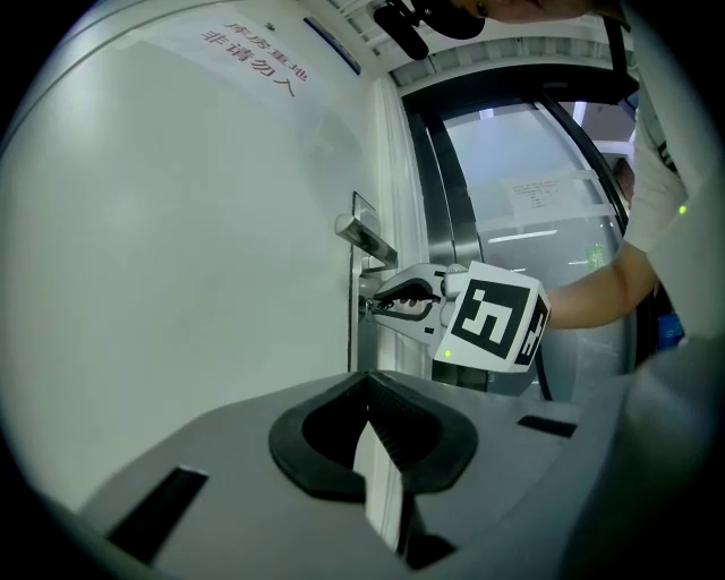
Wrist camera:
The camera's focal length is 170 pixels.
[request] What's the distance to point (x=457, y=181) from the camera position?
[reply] 67 centimetres.
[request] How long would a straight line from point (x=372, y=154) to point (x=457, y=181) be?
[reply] 56 centimetres.
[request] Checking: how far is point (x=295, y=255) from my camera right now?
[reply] 18 centimetres.
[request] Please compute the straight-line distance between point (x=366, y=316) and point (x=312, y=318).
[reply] 10 centimetres.
